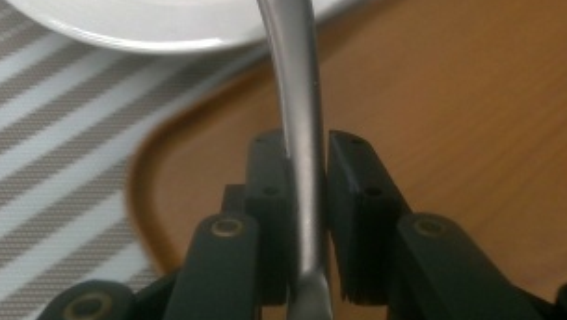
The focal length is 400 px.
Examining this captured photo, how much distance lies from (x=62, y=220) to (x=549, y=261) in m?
0.203

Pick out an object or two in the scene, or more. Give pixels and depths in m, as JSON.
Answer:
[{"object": "metal utensil handle", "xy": [296, 92], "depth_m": 0.098}]

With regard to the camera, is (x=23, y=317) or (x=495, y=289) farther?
(x=23, y=317)

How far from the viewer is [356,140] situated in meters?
0.096

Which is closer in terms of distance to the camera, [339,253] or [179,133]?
[339,253]

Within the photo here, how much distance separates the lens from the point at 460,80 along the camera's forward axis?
0.192m

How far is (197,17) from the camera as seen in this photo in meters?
0.167

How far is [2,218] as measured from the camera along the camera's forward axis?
0.166 meters

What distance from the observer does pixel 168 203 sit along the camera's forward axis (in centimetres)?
16.9

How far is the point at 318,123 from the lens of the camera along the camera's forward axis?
9.8cm

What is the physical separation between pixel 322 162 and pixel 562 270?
0.135 meters

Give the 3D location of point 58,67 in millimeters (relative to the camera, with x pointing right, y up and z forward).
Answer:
(-109, 44, 188)

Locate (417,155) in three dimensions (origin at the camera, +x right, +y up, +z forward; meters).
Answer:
(0.059, 0.002, 0.181)

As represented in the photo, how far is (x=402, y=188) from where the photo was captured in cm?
17.6

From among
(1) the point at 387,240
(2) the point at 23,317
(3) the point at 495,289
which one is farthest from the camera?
(2) the point at 23,317

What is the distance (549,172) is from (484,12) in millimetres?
85

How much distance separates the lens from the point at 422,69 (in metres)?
0.193

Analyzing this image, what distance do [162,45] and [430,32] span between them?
0.129 meters
